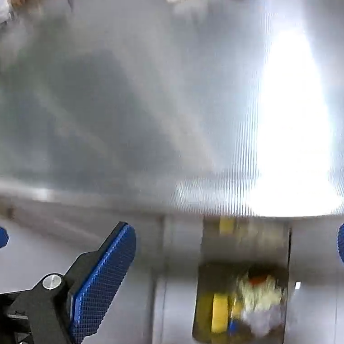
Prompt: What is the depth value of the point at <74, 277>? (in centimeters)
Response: ~8.5 cm

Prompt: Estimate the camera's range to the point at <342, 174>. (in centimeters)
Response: ~13.4 cm

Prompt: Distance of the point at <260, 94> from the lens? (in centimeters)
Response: ~17.5 cm

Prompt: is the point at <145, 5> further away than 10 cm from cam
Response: yes

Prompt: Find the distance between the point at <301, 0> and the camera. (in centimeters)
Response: ~20.4 cm

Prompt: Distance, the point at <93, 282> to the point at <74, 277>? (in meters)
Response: ~0.007 m

